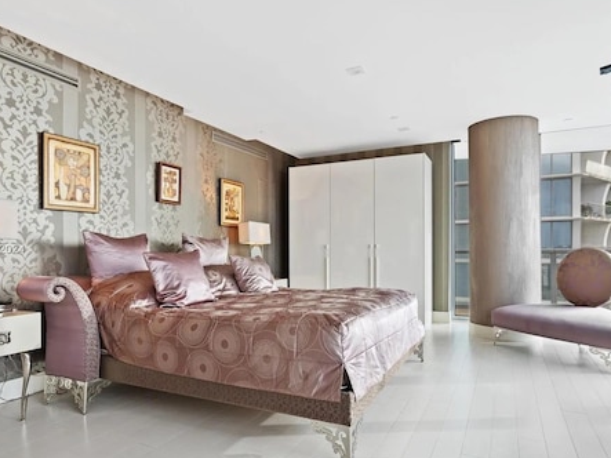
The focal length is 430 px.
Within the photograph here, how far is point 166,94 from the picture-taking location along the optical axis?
401 cm

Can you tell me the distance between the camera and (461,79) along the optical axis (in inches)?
152

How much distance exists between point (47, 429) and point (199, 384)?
91 cm

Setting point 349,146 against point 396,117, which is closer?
point 396,117

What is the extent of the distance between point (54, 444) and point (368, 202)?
15.0 feet

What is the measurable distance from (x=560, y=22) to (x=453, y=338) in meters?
3.26

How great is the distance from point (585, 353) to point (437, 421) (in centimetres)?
251

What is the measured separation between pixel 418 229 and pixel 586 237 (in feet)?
12.0

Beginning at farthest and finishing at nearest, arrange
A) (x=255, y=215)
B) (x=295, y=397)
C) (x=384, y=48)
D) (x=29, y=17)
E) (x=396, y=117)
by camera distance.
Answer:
(x=255, y=215) > (x=396, y=117) > (x=384, y=48) > (x=29, y=17) > (x=295, y=397)

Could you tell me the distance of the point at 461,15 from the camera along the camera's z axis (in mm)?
2838

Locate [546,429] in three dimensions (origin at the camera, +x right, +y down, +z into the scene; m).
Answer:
(1.36, 1.14, 2.46)

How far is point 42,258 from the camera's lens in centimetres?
320

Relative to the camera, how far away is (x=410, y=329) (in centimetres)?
338

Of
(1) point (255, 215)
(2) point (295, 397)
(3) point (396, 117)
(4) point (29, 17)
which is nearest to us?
(2) point (295, 397)

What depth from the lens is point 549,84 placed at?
158 inches

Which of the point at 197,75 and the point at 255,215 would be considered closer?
the point at 197,75

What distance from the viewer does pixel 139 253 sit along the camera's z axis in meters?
3.55

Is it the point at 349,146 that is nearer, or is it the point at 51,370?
the point at 51,370

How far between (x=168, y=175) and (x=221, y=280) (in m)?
1.38

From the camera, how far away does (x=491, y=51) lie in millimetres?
3340

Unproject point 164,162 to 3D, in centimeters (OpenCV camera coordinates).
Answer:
(-144, -68, 441)

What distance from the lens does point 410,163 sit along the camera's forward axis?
5.71 metres

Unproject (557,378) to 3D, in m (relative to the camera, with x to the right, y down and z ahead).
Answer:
(1.98, 1.18, 3.44)
